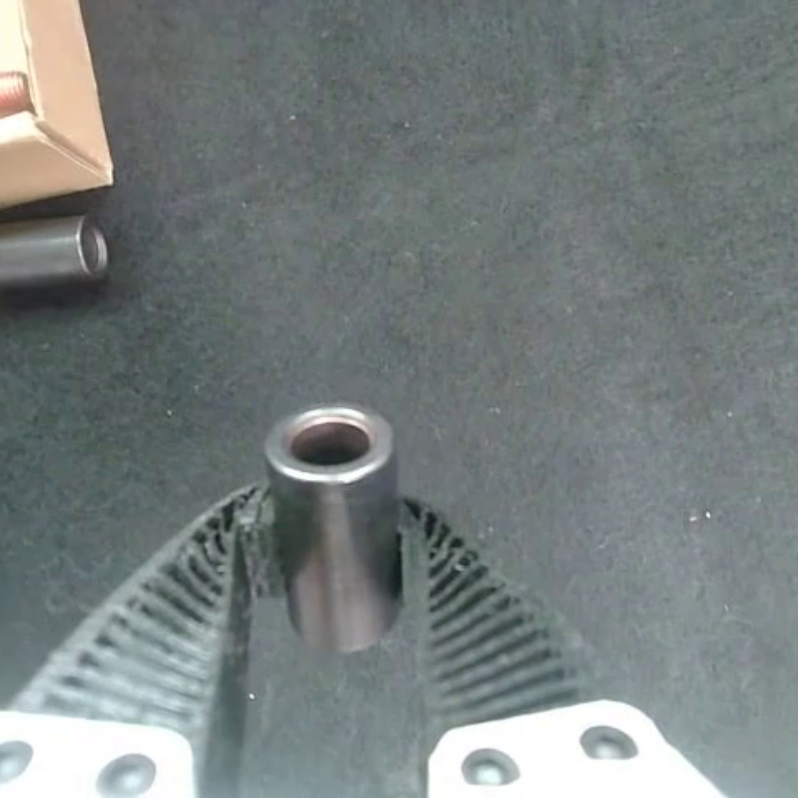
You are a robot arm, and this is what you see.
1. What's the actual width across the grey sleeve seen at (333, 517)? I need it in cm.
1.9 centimeters
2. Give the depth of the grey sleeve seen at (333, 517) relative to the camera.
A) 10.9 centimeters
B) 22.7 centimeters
A
